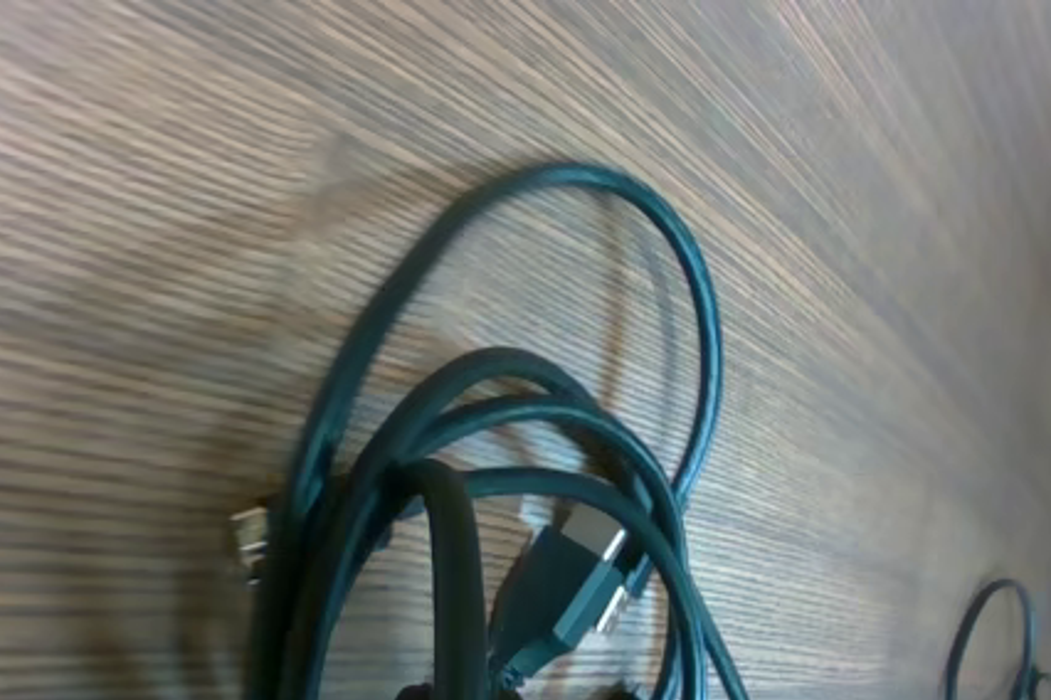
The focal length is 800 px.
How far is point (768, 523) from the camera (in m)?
0.278
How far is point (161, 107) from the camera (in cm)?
12.1
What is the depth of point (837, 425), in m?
0.308
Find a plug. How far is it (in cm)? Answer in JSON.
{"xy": [558, 595], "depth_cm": 18.6}
